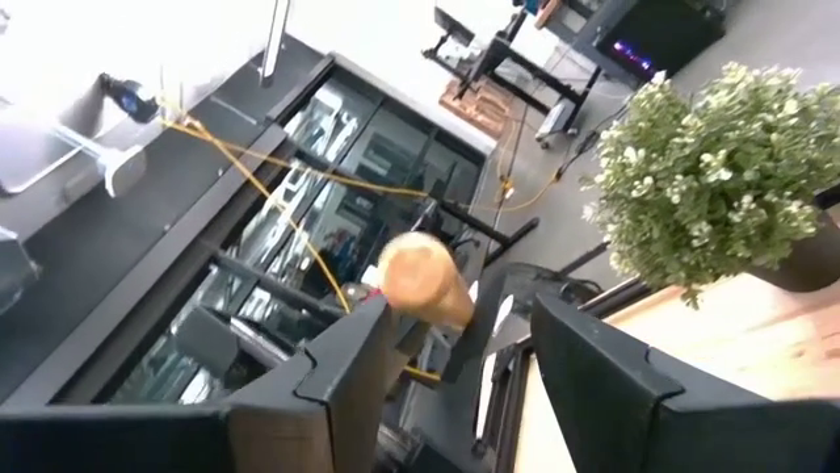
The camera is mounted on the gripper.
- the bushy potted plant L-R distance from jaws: right: 18.0 centimetres
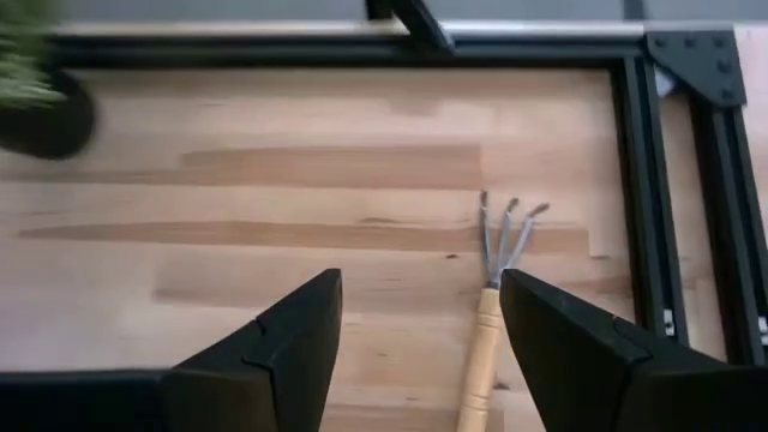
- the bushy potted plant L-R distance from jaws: left: 18.6 centimetres
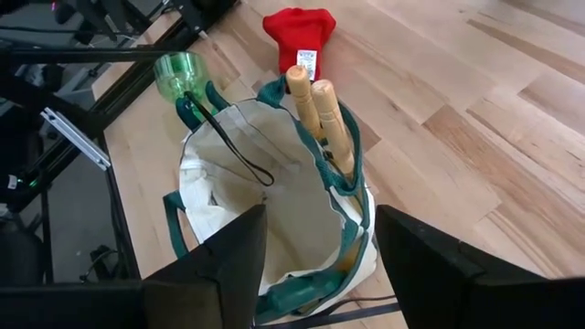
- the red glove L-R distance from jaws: left: 1.0 centimetres
